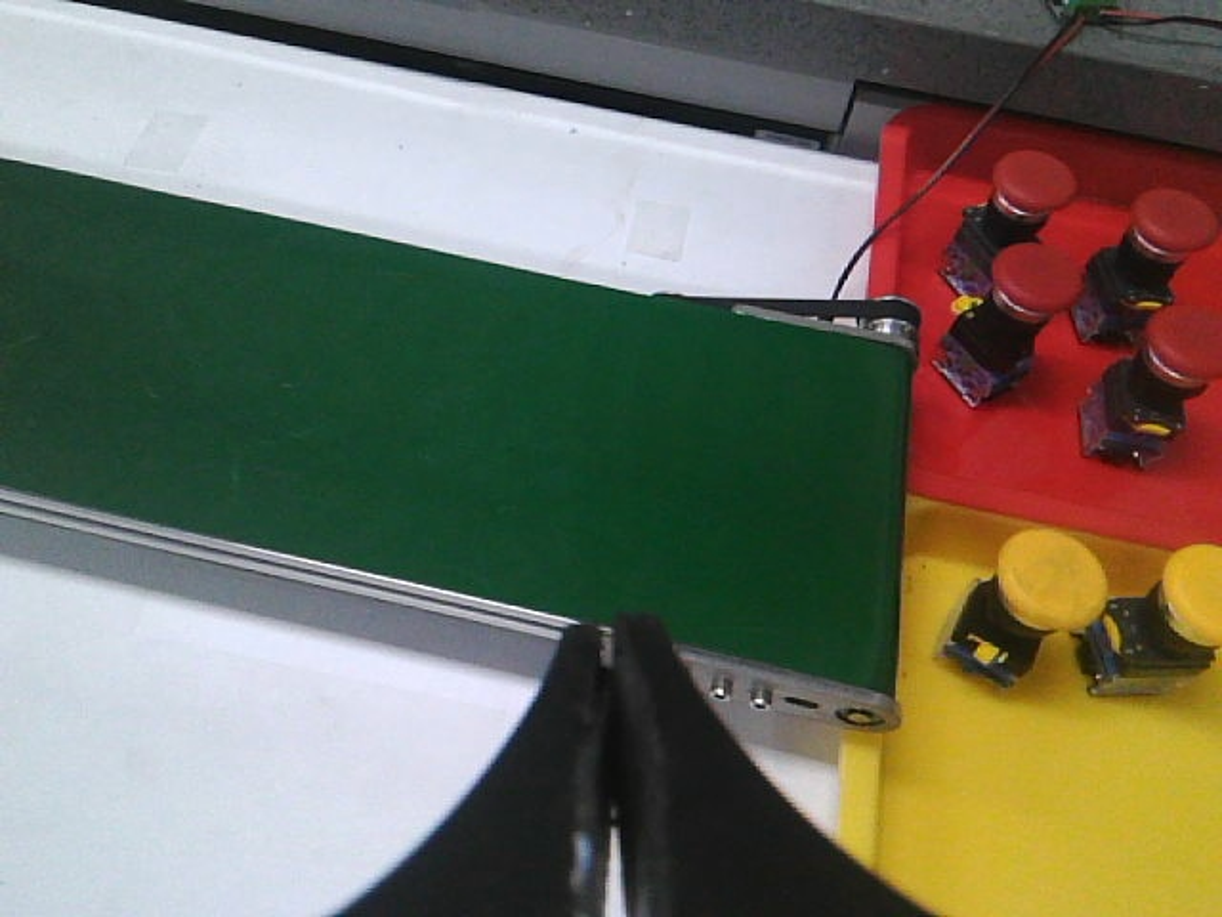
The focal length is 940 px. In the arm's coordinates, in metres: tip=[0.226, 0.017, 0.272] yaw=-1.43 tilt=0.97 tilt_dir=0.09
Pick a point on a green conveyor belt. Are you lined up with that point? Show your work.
Green conveyor belt: pixel (478, 428)
Where the gripper would land if lowered straight down: below the image
Error right in the image ≈ -0.042 m
Error up in the image ≈ 0.168 m
Image right, in the arm's axes = (cos(yaw), sin(yaw)) = (cos(-1.43), sin(-1.43)) = (0.140, -0.990)
Image up, in the arm's axes = (-sin(yaw), cos(yaw)) = (0.990, 0.140)
Move = error right × image right + error up × image up = -0.042 × (0.140, -0.990) + 0.168 × (0.990, 0.140) = (0.160, 0.065) m
Target = tip + move = (0.226, 0.017) + (0.160, 0.065) = (0.386, 0.082) m
Length of the move = √(0.160² + 0.065²) = 0.173 m
Lined up (within 0.02 m)? 0.173 ≥ 0.02, so no
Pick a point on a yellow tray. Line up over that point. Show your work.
Yellow tray: pixel (1041, 797)
Where the gripper would land if lowered straight down: below the image
Error right in the image ≈ 0.175 m
Error up in the image ≈ 0.052 m
Image right, in the arm's axes = (cos(yaw), sin(yaw)) = (cos(-1.43), sin(-1.43)) = (0.140, -0.990)
Image up, in the arm's axes = (-sin(yaw), cos(yaw)) = (0.990, 0.140)
Move = error right × image right + error up × image up = 0.175 × (0.140, -0.990) + 0.052 × (0.990, 0.140) = (0.076, -0.166) m
Target = tip + move = (0.226, 0.017) + (0.076, -0.166) = (0.302, -0.149) m
Length of the move = √(0.076² + (-0.166)²) = 0.183 m
Already lined up (within 0.02 m)? 0.183 ≥ 0.02, so no
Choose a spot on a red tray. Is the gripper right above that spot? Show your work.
Red tray: pixel (1007, 457)
Where the gripper would land if lowered straight down: below the image
Error right in the image ≈ 0.198 m
Error up in the image ≈ 0.203 m
Image right, in the arm's axes = (cos(yaw), sin(yaw)) = (cos(-1.43), sin(-1.43)) = (0.140, -0.990)
Image up, in the arm's axes = (-sin(yaw), cos(yaw)) = (0.990, 0.140)
Move = error right × image right + error up × image up = 0.198 × (0.140, -0.990) + 0.203 × (0.990, 0.140) = (0.229, -0.168) m
Target = tip + move = (0.226, 0.017) + (0.229, -0.168) = (0.455, -0.151) m
Length of the move = √(0.229² + (-0.168)²) = 0.284 m
Lined up (within 0.02 m)? 0.284 ≥ 0.02, so no
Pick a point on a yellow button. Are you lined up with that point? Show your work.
Yellow button: pixel (1051, 577)
Where the gripper would land if lowered straight down: below the image
Error right in the image ≈ 0.160 m
Error up in the image ≈ 0.106 m
Image right, in the arm's axes = (cos(yaw), sin(yaw)) = (cos(-1.43), sin(-1.43)) = (0.140, -0.990)
Image up, in the arm's axes = (-sin(yaw), cos(yaw)) = (0.990, 0.140)
Move = error right × image right + error up × image up = 0.160 × (0.140, -0.990) + 0.106 × (0.990, 0.140) = (0.127, -0.144) m
Target = tip + move = (0.226, 0.017) + (0.127, -0.144) = (0.353, -0.127) m
Length of the move = √(0.127² + (-0.144)²) = 0.192 m
Lined up (within 0.02 m)? 0.192 ≥ 0.02, so no
